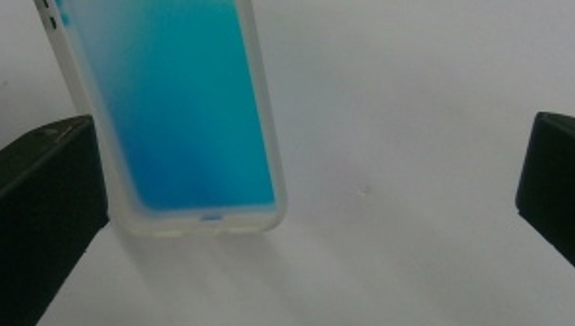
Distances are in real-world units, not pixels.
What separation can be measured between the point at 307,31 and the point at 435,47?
0.287 ft

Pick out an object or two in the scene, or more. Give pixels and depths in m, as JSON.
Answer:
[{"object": "case", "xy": [174, 89], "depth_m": 0.160}]

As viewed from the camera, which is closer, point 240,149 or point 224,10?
point 224,10

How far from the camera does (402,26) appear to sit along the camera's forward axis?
0.29m

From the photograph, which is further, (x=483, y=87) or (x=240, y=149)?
(x=483, y=87)

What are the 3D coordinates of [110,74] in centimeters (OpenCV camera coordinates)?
(-6.7, -3.4, 15.6)

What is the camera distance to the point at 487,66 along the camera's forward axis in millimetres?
258

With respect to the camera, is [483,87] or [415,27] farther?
[415,27]

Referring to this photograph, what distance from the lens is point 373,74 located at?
0.27m

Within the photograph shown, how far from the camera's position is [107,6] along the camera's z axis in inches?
5.53

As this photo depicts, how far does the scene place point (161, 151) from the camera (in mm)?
177

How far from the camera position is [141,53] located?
0.15 metres

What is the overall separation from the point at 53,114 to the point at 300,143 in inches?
6.88

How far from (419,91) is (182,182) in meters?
0.15

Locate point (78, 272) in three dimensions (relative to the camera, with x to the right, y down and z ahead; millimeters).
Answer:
(-111, 58, 223)

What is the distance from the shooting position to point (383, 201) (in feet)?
0.72

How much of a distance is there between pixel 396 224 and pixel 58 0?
17.6 cm

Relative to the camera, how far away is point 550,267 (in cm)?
19.2
